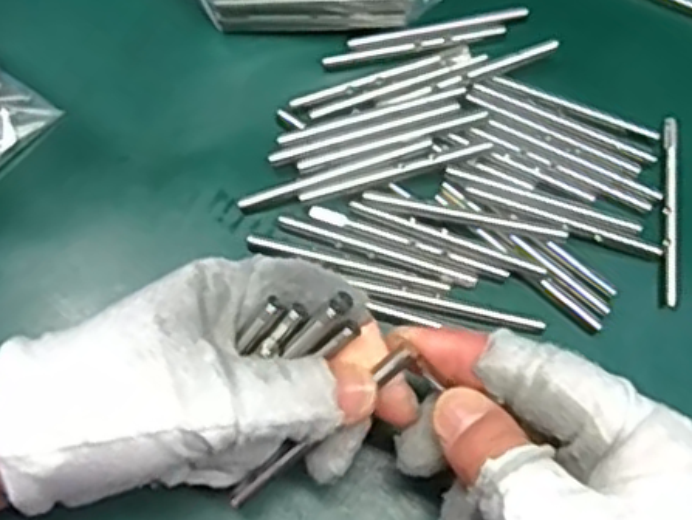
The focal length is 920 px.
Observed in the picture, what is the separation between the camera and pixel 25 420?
10.50 inches

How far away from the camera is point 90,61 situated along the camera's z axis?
0.385 meters

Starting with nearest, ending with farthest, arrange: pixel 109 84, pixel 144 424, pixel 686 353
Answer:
pixel 144 424
pixel 686 353
pixel 109 84

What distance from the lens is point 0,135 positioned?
0.367 meters

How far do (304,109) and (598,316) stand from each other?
0.140m

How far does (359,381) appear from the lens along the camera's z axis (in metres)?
0.272

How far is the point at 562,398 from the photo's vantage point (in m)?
0.262

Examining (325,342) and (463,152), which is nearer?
(325,342)

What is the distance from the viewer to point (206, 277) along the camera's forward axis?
0.931 ft

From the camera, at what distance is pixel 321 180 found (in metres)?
0.355

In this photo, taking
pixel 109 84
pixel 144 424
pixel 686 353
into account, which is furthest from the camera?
pixel 109 84

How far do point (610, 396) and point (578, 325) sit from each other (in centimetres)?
8.7

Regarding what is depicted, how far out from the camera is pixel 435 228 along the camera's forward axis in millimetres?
352

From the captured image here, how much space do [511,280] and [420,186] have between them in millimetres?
50

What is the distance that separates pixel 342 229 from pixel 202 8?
120 mm

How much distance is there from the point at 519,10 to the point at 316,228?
13.0 cm

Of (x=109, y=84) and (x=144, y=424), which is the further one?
(x=109, y=84)

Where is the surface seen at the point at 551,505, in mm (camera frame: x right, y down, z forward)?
(53, 62, 242)

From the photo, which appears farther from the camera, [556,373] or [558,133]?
[558,133]

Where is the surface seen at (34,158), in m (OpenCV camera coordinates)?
(-0.126, -0.042, 0.371)

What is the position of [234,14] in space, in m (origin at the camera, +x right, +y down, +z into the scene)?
(-0.046, -0.103, 0.376)

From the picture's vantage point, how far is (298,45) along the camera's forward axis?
37.9cm

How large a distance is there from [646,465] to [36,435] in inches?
6.54
